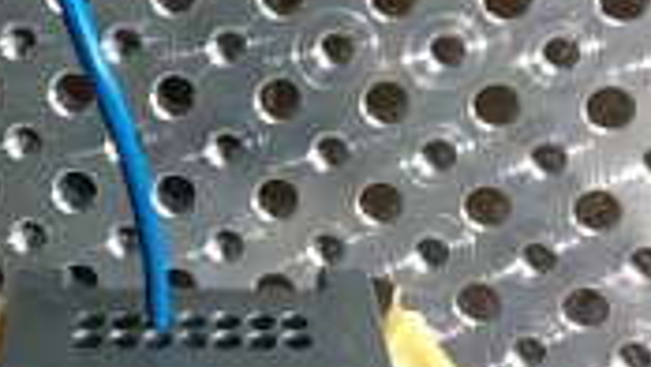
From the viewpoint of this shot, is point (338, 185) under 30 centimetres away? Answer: Yes.
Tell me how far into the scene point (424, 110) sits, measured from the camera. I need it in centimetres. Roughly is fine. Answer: The depth is 22 centimetres.
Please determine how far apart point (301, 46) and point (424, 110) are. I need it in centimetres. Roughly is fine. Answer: Estimated: 3 centimetres.
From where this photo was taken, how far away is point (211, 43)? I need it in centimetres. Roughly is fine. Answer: Maybe 21 centimetres.
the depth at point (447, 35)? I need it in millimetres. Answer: That's 213 millimetres.
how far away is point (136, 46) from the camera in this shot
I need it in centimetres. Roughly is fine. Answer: It's 22 centimetres away.
